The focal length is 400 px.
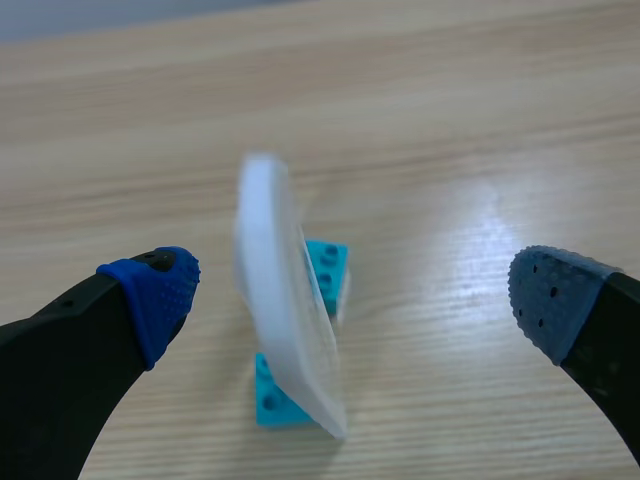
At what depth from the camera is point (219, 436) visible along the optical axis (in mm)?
189

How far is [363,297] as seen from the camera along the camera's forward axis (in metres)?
0.22

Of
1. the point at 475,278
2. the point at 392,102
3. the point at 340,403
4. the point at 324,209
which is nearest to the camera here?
the point at 340,403

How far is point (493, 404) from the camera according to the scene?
18.4 cm

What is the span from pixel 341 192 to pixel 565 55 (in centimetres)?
22.0

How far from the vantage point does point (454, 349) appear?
19.9cm

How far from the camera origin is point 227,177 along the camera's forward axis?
27.5 cm

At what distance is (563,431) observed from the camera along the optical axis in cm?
17.6

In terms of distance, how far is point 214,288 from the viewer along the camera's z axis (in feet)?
0.76

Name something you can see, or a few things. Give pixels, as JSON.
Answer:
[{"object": "white disc", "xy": [285, 330]}]

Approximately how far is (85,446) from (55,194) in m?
0.27

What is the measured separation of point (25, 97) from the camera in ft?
1.15

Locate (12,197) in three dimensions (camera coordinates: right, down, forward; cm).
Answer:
(-22.9, -3.7, 28.7)

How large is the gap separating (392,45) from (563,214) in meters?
0.20

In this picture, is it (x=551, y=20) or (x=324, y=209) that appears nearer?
(x=324, y=209)

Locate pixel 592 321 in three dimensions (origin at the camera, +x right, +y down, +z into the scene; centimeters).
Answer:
(5.6, 1.5, 8.1)

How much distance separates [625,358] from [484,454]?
0.403 ft

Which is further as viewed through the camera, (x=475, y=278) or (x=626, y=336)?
(x=475, y=278)
